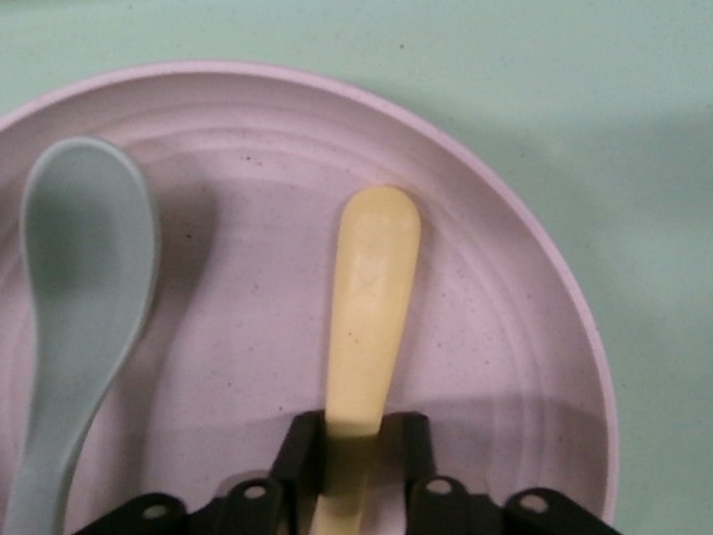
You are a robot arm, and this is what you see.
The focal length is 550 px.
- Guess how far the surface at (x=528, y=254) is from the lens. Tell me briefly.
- The surface at (x=528, y=254) sits about 13.2 centimetres away.
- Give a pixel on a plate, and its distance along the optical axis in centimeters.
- (x=508, y=329), 15.2 centimetres
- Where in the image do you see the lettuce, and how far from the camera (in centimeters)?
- I don't see the lettuce anywhere in the frame.
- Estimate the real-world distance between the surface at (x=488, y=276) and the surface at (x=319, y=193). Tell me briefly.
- 5.2 centimetres or so.
